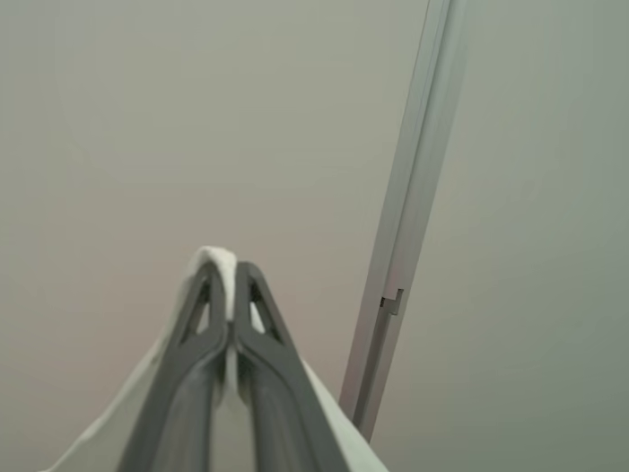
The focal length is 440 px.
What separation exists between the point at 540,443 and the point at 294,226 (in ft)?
1.815

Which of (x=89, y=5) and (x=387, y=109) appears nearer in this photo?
(x=89, y=5)

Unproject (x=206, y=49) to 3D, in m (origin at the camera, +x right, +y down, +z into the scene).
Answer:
(-0.104, -0.182, 0.418)

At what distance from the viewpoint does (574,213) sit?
26.43 inches

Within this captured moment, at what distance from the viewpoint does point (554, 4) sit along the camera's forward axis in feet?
1.913

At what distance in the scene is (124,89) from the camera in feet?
1.284

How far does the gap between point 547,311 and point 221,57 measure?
572 mm

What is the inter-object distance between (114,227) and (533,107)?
0.532 metres

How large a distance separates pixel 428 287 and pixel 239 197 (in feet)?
0.928

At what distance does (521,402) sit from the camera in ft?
2.290

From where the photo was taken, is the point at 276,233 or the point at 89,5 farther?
the point at 276,233

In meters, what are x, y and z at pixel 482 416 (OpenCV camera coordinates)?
(0.240, 0.262, 0.672)

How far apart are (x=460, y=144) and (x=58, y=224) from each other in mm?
470

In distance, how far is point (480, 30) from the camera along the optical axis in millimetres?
547

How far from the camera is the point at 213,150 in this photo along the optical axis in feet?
1.443

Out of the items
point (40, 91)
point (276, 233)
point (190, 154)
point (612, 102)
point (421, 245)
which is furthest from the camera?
point (612, 102)

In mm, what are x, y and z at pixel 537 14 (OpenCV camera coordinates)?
(266, -268, 576)

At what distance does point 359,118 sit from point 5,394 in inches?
18.61

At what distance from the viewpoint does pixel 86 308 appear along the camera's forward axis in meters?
0.409

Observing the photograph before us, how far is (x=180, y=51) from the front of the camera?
408 mm

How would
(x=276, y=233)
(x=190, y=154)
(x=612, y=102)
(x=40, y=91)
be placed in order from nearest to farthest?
(x=40, y=91) → (x=190, y=154) → (x=276, y=233) → (x=612, y=102)

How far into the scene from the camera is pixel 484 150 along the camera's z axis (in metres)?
0.590

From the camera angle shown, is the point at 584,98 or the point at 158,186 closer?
the point at 158,186
